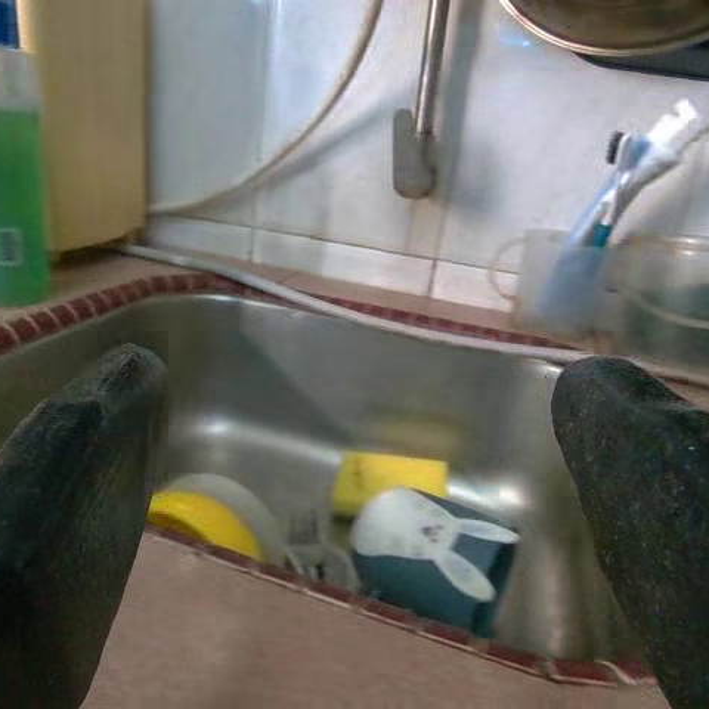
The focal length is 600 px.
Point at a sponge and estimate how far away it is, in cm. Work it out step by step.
Pixel: (371, 473)
Edge pixels: (336, 484), (446, 484)
Span in the image = 446 - 336 = 110 px
Real span ≈ 9.0 cm
Depth = focal length * real span / span in the image = 600 * 9.0 / 110 = 49.1 cm
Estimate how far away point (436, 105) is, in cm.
51.2
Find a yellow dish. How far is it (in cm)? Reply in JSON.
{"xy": [197, 516], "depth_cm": 31.3}
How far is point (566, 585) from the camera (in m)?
0.39
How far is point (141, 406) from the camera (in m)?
0.09
